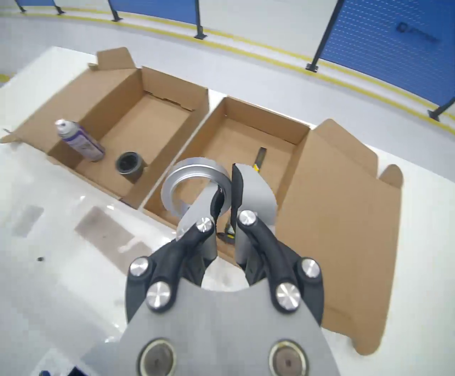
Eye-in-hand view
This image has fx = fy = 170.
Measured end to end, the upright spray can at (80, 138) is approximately 11.3 centimetres.
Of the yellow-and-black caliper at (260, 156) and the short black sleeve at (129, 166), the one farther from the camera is the yellow-and-black caliper.
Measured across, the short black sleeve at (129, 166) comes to 5.6 centimetres.
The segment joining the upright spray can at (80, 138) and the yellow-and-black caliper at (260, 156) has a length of 38.6 centimetres.
